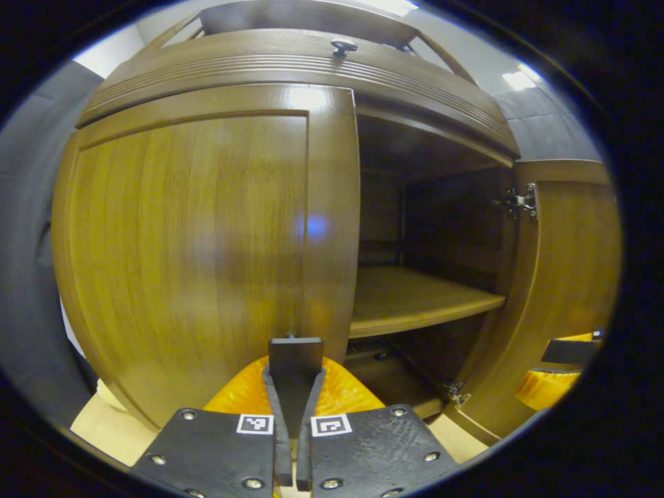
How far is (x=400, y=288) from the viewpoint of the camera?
349mm

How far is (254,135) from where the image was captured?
128 millimetres

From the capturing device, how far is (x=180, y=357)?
0.13m

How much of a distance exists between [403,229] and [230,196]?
563mm

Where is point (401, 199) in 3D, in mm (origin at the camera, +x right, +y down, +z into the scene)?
(207, -161, 612)

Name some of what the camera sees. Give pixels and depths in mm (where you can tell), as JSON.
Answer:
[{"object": "shoe cabinet", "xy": [299, 66]}, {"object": "bare wooden shelf", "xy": [416, 297], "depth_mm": 300}]

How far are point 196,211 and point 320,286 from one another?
4.11 inches

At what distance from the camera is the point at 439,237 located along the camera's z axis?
47.0 cm

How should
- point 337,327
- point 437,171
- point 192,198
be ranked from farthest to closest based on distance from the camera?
point 437,171 → point 337,327 → point 192,198

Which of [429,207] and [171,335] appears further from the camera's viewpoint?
[429,207]

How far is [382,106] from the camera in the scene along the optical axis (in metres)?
0.18

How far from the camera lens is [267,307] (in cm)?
14.6

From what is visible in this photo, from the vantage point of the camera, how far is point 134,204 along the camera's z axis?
11.1 centimetres

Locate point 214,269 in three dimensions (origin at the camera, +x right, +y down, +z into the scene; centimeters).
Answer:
(-7.9, 1.6, 13.4)

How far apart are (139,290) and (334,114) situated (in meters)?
0.22

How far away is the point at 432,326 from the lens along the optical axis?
0.47 metres

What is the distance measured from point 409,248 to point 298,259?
20.03 inches

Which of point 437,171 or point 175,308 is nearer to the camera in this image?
point 175,308
